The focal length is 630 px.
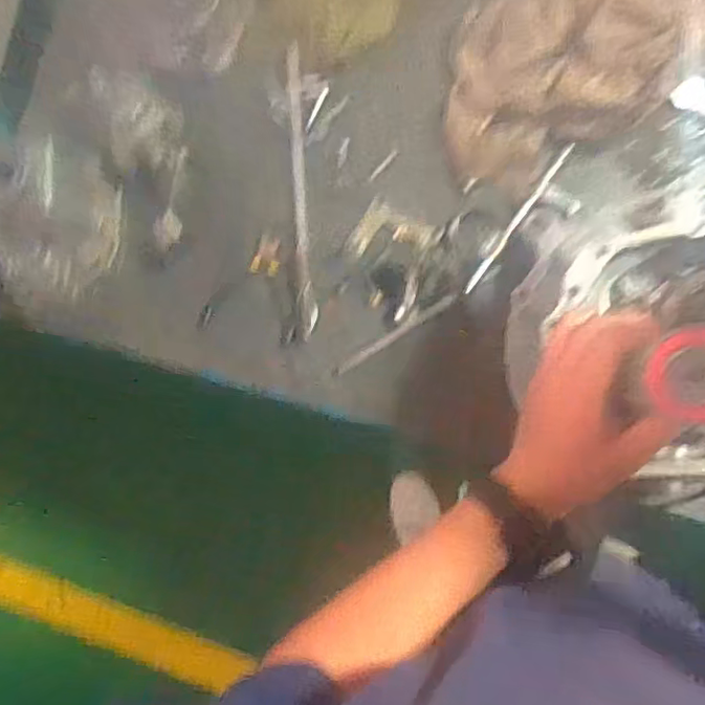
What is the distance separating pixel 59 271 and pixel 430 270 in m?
0.438

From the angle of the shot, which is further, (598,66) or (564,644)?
(598,66)

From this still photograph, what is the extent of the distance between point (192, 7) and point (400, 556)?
65.9cm

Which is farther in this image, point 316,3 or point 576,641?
point 316,3

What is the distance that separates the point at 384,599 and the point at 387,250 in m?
0.446

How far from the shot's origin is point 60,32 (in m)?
0.767

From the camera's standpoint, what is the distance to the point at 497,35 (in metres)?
0.760

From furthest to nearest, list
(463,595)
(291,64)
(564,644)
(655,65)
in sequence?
(291,64) > (655,65) > (463,595) > (564,644)

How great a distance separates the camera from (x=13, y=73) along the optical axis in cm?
78.8

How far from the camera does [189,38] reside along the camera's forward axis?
76.3 cm

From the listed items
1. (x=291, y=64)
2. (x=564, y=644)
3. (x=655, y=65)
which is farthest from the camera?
(x=291, y=64)

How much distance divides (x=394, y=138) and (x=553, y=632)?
0.593m

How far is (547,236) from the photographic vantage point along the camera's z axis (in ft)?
2.315

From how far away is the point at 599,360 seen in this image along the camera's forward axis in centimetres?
40.6

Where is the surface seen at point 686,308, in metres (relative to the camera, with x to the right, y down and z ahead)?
(0.236, -0.031, 0.457)

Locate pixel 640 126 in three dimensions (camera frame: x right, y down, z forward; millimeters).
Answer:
(322, -252, 736)

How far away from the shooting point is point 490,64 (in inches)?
29.88

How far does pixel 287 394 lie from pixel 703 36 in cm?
61.0

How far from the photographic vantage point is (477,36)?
768mm

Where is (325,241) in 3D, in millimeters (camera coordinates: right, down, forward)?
(-33, -133, 770)

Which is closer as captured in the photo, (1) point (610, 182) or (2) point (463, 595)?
(2) point (463, 595)

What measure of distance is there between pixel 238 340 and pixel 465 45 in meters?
0.439

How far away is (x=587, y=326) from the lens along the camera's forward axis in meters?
0.424
